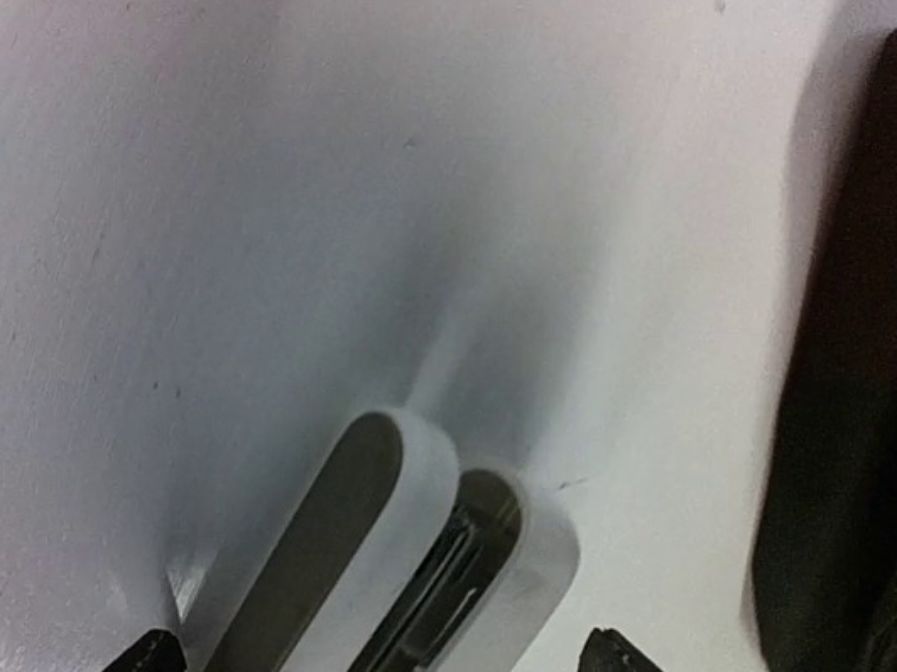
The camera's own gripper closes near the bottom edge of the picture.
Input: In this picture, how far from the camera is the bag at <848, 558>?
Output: 5 in.
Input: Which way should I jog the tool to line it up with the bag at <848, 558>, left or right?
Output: Right.
